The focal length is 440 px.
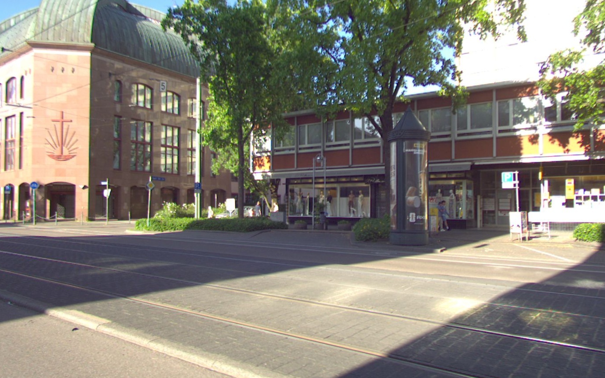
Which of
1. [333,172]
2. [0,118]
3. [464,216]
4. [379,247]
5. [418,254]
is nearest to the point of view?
[418,254]

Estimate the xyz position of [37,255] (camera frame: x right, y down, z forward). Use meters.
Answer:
(-7.46, 1.82, 12.51)

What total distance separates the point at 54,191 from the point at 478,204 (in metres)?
41.9

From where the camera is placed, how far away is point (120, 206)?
147 ft

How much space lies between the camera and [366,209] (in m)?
31.9

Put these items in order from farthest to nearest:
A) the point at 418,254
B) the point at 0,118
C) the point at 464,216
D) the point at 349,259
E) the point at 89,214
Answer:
the point at 0,118 → the point at 89,214 → the point at 464,216 → the point at 418,254 → the point at 349,259

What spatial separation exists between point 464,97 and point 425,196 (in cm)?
809

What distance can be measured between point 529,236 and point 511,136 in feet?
22.2

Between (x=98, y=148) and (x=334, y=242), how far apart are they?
32.5m

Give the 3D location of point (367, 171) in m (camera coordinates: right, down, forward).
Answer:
(4.25, -1.07, 28.85)

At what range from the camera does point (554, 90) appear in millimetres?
19950

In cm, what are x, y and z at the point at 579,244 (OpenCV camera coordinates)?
(1064, 208, 1678)

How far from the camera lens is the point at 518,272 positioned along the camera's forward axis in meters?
10.1

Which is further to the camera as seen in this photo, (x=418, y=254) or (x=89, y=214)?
(x=89, y=214)

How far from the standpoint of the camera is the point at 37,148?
41208 mm

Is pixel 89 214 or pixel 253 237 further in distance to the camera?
pixel 89 214

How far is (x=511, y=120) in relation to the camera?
23816 mm

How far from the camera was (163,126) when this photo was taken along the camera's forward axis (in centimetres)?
4956

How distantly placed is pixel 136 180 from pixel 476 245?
3749cm

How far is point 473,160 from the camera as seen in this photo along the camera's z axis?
2502 cm

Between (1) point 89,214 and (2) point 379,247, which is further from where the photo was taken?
(1) point 89,214

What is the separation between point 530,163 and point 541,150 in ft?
7.19

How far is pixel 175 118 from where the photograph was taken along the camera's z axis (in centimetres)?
5061
